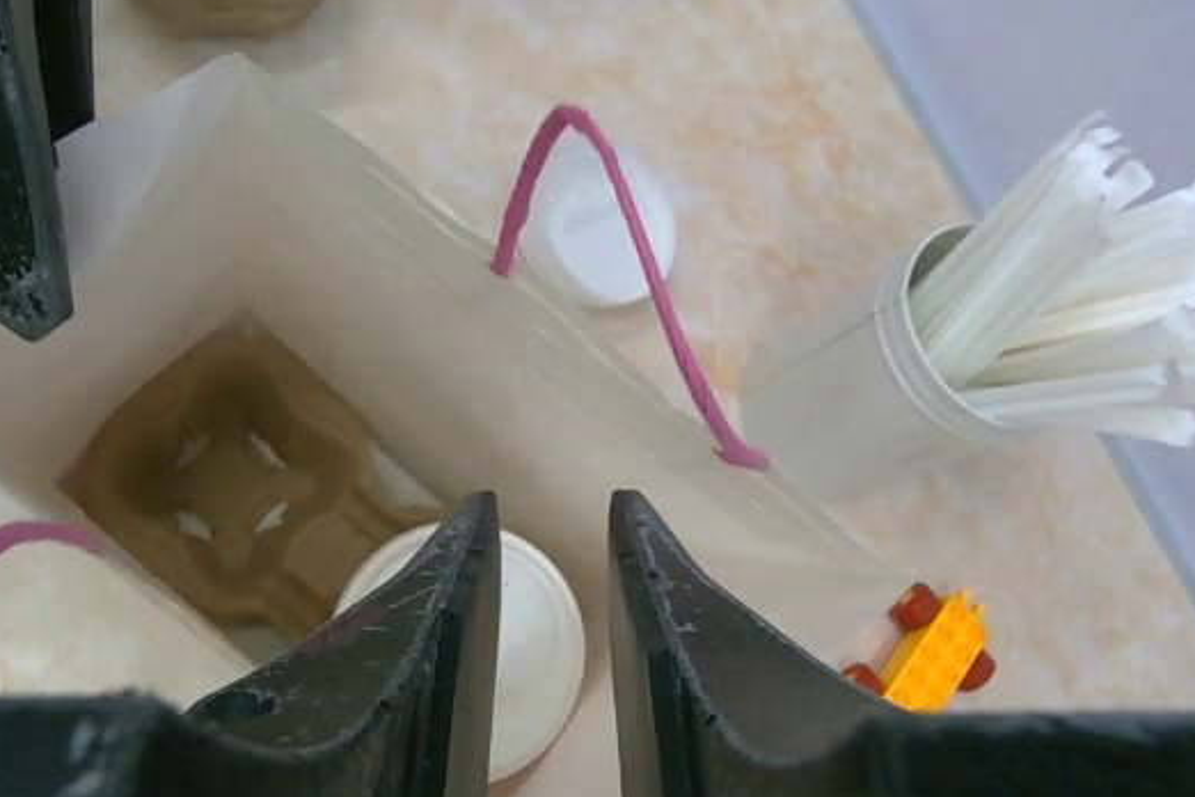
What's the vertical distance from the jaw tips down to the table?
To bring its tips level with the table, the hand must descend 0.343 metres.
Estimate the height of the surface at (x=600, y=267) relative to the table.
The surface at (x=600, y=267) is 0.024 metres above the table.
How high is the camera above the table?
The camera is 0.482 metres above the table.
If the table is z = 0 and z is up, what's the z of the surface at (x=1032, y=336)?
Relative to the table, the height of the surface at (x=1032, y=336) is 0.169 metres.
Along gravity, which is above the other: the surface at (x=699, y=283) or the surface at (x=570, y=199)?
Of the surface at (x=699, y=283) and the surface at (x=570, y=199), the surface at (x=570, y=199) is higher.
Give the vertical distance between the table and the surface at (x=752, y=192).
Relative to the table, the height of the surface at (x=752, y=192) is 0.000 metres.
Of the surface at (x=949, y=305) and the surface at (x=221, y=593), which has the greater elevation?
Of the surface at (x=949, y=305) and the surface at (x=221, y=593), the surface at (x=949, y=305) is higher.
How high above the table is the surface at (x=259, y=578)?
Measured up from the table, the surface at (x=259, y=578) is at 0.017 metres.
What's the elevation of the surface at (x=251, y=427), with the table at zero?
Measured up from the table, the surface at (x=251, y=427) is at 0.020 metres.
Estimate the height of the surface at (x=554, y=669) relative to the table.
The surface at (x=554, y=669) is 0.145 metres above the table.
